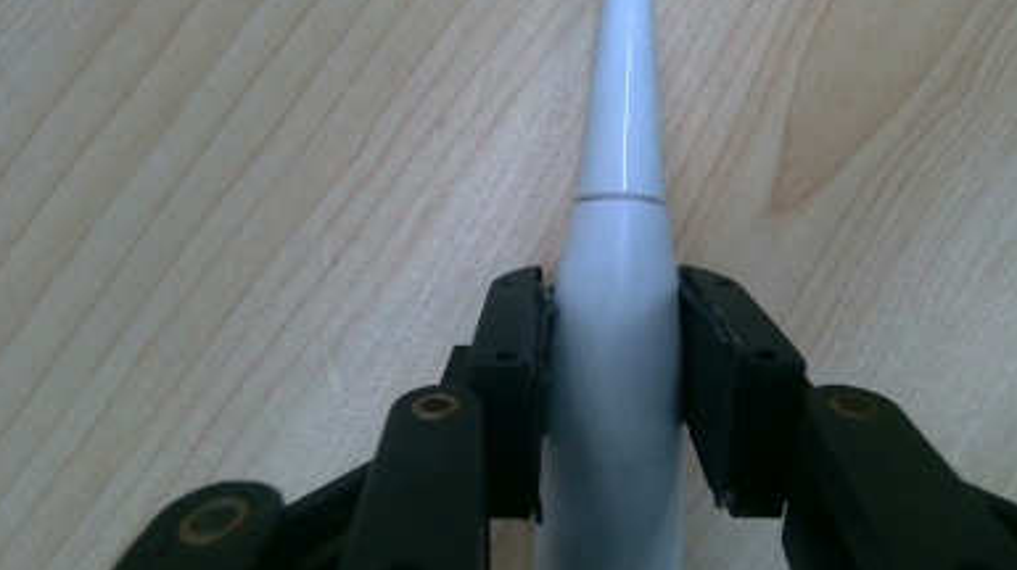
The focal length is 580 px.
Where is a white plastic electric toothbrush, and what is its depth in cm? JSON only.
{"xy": [614, 362], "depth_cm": 8.5}
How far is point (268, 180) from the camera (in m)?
0.115
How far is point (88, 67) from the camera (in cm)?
11.6
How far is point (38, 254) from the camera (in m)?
0.115
